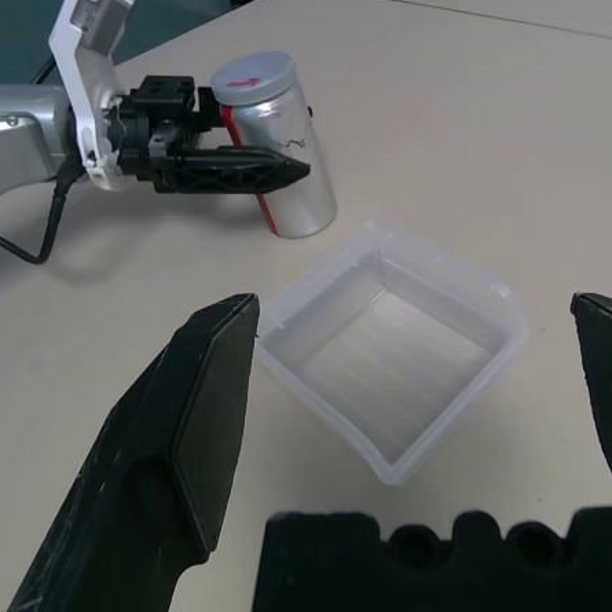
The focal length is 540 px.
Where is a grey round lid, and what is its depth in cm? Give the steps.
Position in the image: (250, 79)
Edges: (212, 88), (292, 68)
Apparent size = √((292 - 212)² + (88 - 68)²) = 82 px
True size ≈ 4.9 cm
Depth = focal length × true size / apparent size = 540 × 4.9 / 82 = 32.3 cm
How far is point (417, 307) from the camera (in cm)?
30.8
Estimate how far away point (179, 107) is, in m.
0.32
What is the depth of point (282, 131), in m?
0.33
